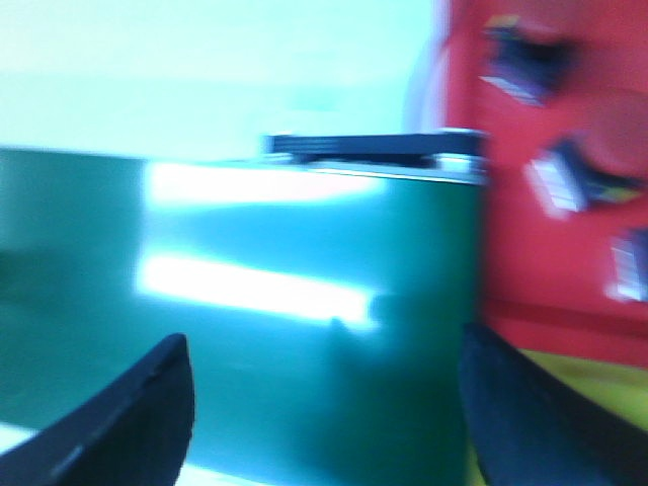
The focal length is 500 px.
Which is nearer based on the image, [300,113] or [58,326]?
[58,326]

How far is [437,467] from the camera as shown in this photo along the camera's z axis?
0.213 m

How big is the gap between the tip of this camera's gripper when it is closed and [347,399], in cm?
11.6

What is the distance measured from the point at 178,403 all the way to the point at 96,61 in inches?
12.91

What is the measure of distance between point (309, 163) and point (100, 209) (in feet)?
0.360

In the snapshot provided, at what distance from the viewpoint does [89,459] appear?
0.069 meters

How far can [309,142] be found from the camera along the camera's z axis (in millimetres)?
262

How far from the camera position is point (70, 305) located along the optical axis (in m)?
0.253

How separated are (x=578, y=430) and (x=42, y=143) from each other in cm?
37.9

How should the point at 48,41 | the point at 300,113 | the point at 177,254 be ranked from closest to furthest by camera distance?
1. the point at 177,254
2. the point at 300,113
3. the point at 48,41

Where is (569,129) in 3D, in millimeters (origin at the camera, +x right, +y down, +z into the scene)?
(144, -59, 292)

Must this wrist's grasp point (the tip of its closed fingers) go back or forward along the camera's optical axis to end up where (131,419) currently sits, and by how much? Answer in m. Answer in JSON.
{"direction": "back", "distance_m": 0.034}

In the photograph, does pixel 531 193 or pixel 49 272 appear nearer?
pixel 49 272

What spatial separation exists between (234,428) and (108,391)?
0.510ft

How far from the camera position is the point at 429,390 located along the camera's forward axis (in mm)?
218

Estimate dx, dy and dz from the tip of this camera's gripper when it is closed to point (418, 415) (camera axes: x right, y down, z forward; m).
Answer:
(0.039, 0.048, 0.101)

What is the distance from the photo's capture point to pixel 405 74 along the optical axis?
0.317 metres

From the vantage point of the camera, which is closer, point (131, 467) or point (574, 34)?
point (131, 467)

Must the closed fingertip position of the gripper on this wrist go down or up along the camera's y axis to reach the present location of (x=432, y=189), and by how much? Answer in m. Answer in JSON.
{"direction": "up", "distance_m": 0.051}

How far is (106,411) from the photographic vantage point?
81 millimetres

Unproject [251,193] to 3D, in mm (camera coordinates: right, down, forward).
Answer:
(-34, -18, 244)

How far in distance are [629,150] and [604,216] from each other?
0.079 m

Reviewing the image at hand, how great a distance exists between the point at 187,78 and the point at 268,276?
0.582ft

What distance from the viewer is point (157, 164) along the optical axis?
25.4 centimetres

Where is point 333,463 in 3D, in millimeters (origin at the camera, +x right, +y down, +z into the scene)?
(6, 102, 221)

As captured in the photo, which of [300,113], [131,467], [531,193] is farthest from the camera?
[300,113]

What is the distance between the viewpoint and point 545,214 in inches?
11.30
